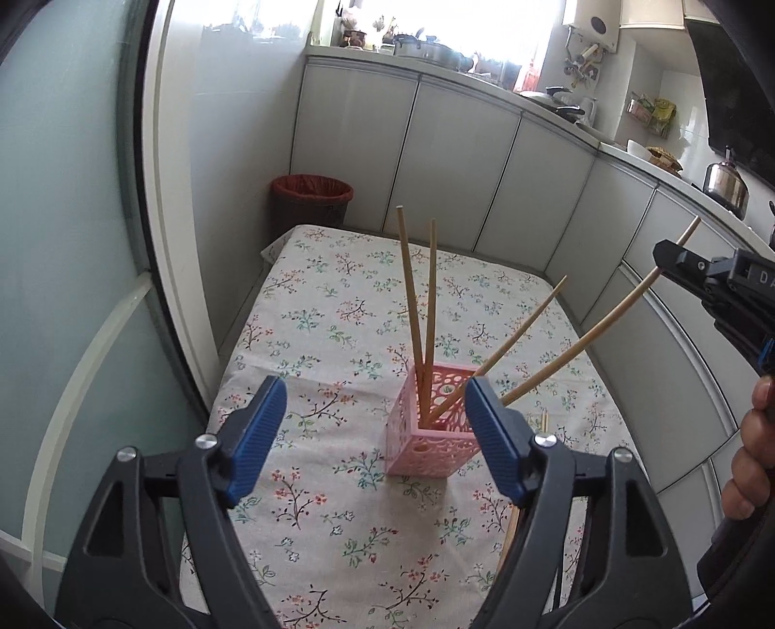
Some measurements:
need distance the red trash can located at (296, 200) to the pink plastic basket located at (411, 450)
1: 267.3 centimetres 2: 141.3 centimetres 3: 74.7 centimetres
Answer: 3: 74.7 centimetres
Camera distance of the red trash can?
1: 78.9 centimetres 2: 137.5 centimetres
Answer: 1: 78.9 centimetres
